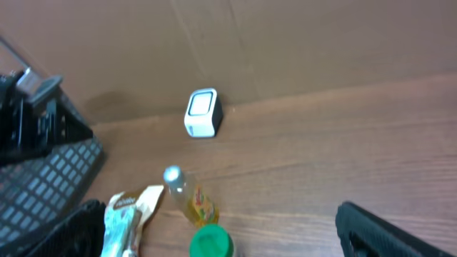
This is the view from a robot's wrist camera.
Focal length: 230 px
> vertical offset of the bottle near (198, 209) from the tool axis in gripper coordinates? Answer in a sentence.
Move the gripper 9.2 inches down.
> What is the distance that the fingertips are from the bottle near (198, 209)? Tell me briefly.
Distance from the fingertips to the bottle near (198, 209): 13.5 inches.
